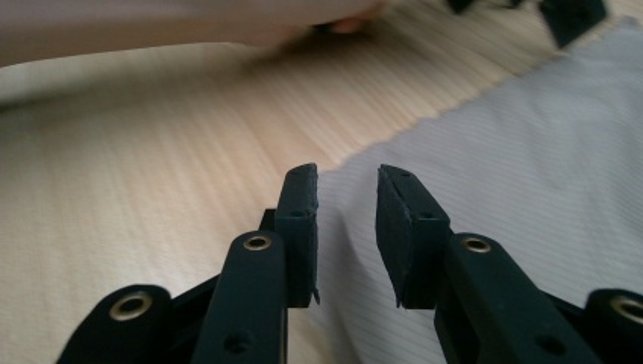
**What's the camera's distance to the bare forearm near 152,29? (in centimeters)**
15.1

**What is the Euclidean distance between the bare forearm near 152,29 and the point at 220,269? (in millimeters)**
114

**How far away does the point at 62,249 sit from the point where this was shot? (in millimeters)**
131

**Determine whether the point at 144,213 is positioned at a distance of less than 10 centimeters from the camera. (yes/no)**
no

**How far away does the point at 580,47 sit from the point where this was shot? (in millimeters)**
192

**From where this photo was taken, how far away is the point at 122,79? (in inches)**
7.4

